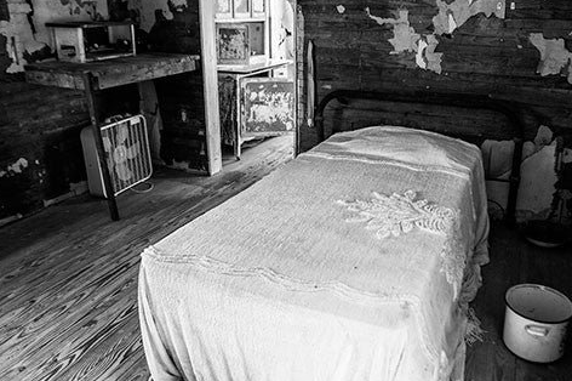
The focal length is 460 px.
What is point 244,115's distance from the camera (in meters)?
4.85

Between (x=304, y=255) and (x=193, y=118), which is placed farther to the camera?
(x=193, y=118)

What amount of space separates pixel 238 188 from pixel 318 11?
1.63 m

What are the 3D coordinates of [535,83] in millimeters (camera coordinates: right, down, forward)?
(1681, -721, 2902)

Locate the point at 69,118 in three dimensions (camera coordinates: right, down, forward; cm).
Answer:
(-171, -59, 392)

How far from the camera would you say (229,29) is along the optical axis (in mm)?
4964

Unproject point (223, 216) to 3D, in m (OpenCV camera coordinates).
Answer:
(-0.27, 0.11, 2.18)

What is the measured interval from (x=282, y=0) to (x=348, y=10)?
2923 millimetres

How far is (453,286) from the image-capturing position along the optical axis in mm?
1861

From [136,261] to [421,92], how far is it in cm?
222

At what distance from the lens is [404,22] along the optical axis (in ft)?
10.4

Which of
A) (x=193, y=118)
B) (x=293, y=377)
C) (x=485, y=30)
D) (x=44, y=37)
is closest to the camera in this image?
(x=293, y=377)

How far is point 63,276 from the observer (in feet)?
9.59

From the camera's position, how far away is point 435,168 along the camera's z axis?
8.86 feet

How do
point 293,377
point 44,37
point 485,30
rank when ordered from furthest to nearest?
1. point 44,37
2. point 485,30
3. point 293,377

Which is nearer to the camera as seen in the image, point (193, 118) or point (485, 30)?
point (485, 30)

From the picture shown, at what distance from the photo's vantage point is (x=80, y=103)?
157 inches

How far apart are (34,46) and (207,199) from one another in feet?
5.51

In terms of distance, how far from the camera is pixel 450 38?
3052 mm

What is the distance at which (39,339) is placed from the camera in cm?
242

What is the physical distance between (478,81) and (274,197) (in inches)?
68.7

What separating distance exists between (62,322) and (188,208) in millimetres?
1381

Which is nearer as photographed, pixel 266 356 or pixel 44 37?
pixel 266 356
